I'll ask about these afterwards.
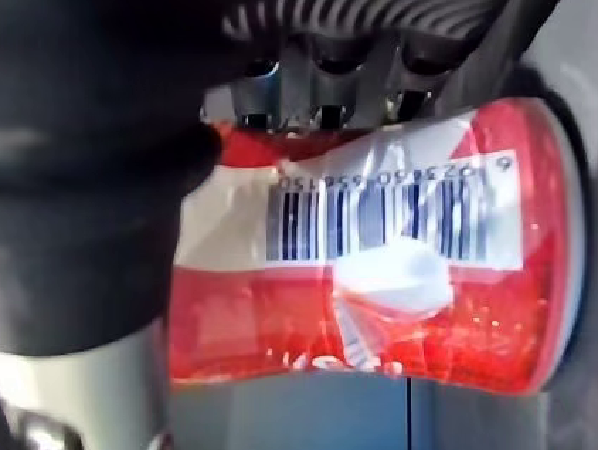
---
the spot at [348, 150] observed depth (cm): 10.5
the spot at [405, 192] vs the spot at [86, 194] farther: spot at [405, 192]
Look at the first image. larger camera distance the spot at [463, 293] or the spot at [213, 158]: spot at [463, 293]
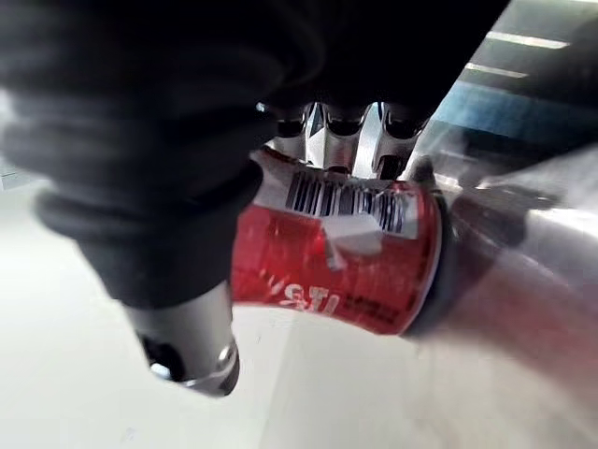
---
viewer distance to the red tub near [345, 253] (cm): 11.9
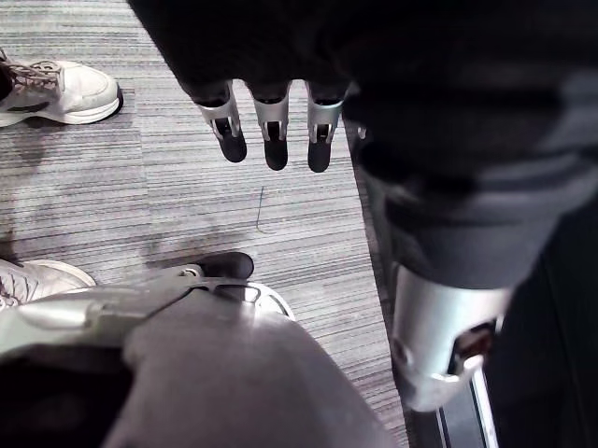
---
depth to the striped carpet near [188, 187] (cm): 58.5
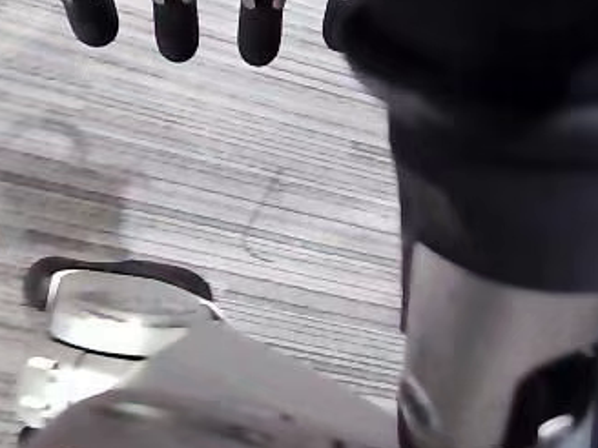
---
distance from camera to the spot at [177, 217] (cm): 57.9
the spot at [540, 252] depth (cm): 7.5
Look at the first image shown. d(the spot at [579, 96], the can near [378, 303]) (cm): 6.3
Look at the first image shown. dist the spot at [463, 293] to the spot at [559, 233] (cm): 2.1
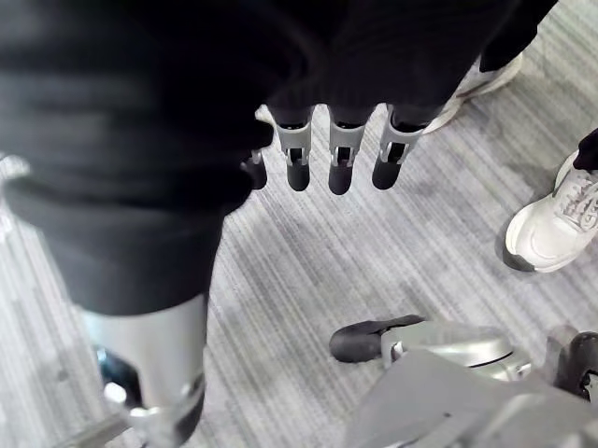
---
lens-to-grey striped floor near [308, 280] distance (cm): 58.0
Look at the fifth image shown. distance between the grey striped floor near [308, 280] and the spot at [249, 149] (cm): 53.2
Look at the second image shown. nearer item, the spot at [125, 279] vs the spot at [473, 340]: spot at [125, 279]
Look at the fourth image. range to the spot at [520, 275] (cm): 7.8
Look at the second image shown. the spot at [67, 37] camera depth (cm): 3.8
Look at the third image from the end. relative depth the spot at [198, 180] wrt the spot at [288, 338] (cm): 46.1
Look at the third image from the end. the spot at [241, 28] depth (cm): 6.7
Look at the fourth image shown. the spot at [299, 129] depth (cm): 63.6
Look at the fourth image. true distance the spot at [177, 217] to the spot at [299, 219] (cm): 13.7
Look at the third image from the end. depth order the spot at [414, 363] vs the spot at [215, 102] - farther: spot at [215, 102]
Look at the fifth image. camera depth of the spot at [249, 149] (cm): 6.3
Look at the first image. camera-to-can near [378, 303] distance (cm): 9.8
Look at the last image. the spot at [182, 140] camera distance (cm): 5.1
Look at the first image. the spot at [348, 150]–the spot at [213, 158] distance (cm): 4.8
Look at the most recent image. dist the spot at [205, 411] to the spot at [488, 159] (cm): 75.7
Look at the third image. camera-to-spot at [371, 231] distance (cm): 66.7
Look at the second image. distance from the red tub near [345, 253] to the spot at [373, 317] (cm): 3.3
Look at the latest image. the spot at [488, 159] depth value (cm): 55.5
